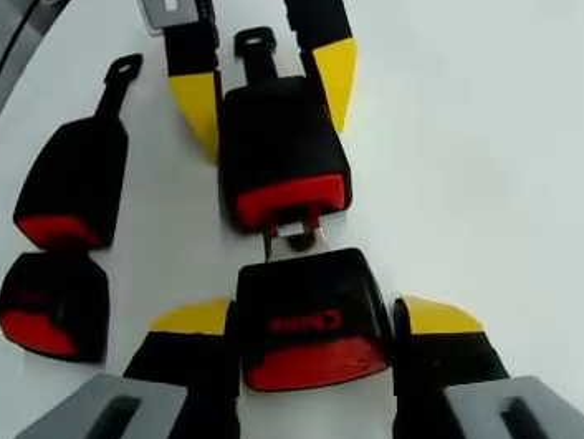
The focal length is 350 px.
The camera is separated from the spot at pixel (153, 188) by 172 mm.
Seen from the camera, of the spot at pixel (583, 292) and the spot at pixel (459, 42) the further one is the spot at pixel (459, 42).
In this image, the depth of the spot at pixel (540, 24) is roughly 216 mm.
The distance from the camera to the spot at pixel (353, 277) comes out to 119 mm.
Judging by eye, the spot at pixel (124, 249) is 156 mm from the camera.
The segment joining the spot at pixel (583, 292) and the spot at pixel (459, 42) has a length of 187 mm.
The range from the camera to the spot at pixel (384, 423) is 112 mm.
